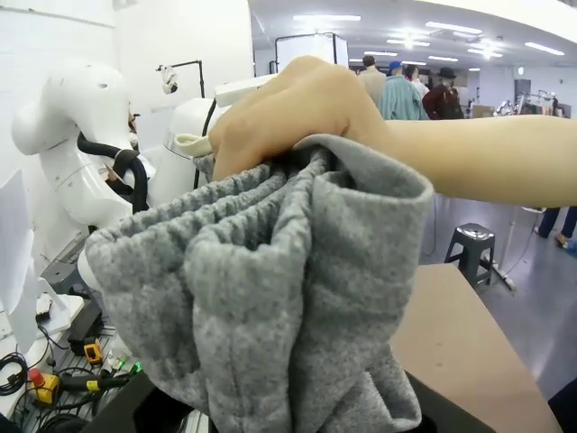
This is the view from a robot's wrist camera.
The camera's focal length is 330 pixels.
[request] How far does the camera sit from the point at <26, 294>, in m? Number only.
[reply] 0.63
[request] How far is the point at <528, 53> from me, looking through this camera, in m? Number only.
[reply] 4.46
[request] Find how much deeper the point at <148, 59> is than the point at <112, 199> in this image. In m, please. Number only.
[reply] 2.78
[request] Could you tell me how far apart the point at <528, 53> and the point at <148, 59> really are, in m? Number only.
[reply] 6.63
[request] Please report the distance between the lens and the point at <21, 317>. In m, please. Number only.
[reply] 0.56
